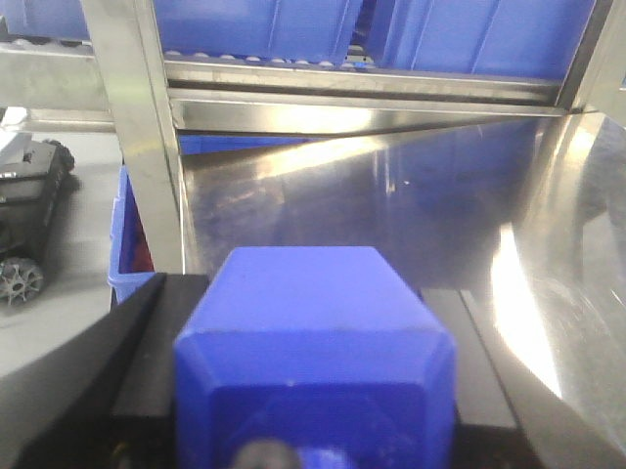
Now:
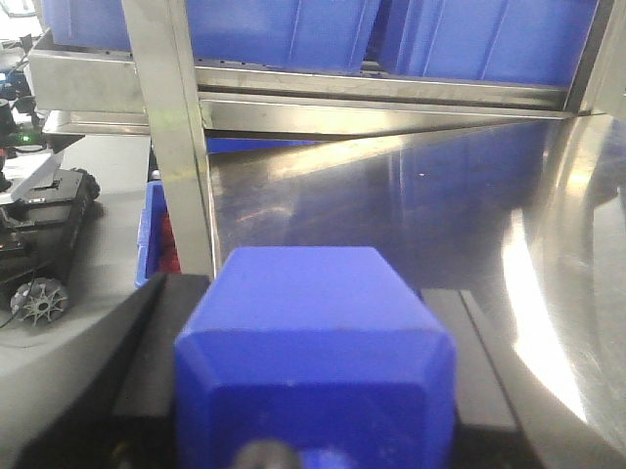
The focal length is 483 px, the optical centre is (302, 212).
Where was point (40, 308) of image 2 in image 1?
[14, 288]
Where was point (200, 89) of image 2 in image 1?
[170, 85]
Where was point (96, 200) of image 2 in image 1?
[71, 173]
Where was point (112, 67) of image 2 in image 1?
[73, 62]
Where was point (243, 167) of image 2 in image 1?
[217, 171]
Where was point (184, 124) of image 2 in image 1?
[153, 124]
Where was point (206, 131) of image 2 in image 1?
[178, 131]
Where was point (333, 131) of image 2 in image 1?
[315, 130]
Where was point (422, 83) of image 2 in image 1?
[409, 78]
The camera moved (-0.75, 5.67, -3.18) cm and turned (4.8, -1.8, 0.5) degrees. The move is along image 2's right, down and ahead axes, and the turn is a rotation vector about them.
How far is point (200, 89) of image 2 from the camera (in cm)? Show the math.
Match in image 1: (170, 85)
Lens distortion: small
Without the rotation = (170, 85) rotated by (-4.8, 1.8, -0.5) degrees = (187, 129)
Parallax in y = 129 − 89 = 40 px
Pixels from centre = 129 − 212 = -83 px
Depth = (focal length × move down − pixels from centre × move ahead) / parallax = (483 × 5.67 − (-83) × (-3.18)) / 40 = (2738.61 − 263.94) / 40 = 2474.67 / 40 = 61.9 cm
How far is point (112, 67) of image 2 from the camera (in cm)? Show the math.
Match in image 1: (73, 62)
Lens distortion: small
Without the rotation = (73, 62) rotated by (-4.8, 1.8, -0.5) degrees = (95, 109)
Parallax in y = 109 − 67 = 42 px
Pixels from centre = 109 − 212 = -103 px
Depth = (focal length × move down − pixels from centre × move ahead) / parallax = (483 × 5.67 − (-103) × (-3.18)) / 42 = (2738.61 − 327.54) / 42 = 2411.07 / 42 = 57.4 cm
